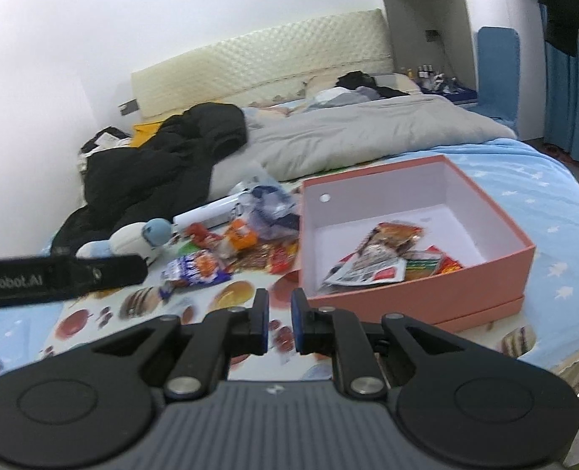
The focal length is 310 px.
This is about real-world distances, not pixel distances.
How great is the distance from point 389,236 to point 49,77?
226.3cm

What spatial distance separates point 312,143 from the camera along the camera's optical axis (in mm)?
915

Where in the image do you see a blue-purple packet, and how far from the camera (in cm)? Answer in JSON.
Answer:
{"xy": [194, 271], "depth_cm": 60.7}

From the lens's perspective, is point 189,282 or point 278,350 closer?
point 278,350

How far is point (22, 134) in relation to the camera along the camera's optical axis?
1204 millimetres

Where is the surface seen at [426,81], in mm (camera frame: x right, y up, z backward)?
(959, 1044, -1807)

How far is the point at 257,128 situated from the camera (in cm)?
108.7

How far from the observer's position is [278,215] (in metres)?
0.616

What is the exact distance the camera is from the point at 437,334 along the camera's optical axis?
7.8 cm

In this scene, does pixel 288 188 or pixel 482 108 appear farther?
pixel 482 108

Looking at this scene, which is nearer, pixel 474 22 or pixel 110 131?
pixel 474 22

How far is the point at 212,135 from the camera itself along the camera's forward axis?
90.1cm

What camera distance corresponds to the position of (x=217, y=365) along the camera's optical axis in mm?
66

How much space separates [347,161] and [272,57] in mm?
1352

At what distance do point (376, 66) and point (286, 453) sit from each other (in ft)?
7.256

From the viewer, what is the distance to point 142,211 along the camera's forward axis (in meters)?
0.807

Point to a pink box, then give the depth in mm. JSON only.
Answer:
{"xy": [418, 298], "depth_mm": 327}

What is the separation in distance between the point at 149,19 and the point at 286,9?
972mm

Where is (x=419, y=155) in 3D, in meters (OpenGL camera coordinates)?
(0.376, 0.227, -0.826)
